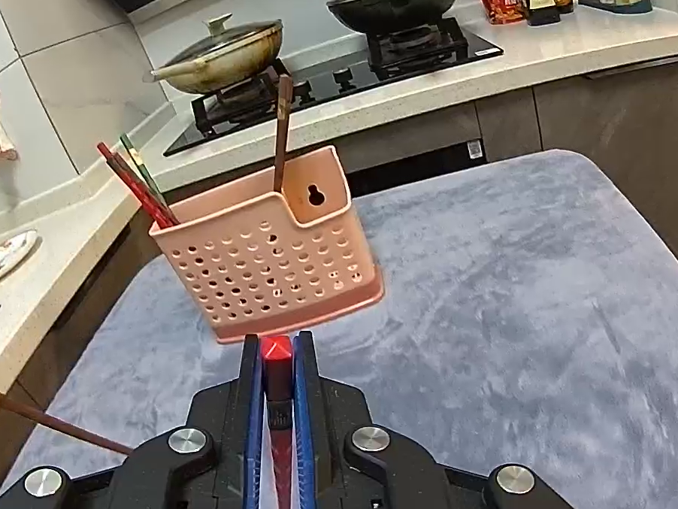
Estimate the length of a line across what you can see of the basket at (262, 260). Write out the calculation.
True size ≈ 18.0 cm
Opposite edges: (184, 286), (358, 220)
Apparent size = √((358 − 184)² + (286 − 220)²) = 186 px
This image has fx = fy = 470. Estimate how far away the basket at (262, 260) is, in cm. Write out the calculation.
Depth = focal length × true size / apparent size = 470 × 18.0 / 186 = 45.5 cm
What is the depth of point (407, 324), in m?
0.40
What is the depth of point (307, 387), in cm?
9.4
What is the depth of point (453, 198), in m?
0.54
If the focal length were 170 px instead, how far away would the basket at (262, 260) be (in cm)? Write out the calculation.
Depth = focal length × true size / apparent size = 170 × 18.0 / 186 = 16.5 cm
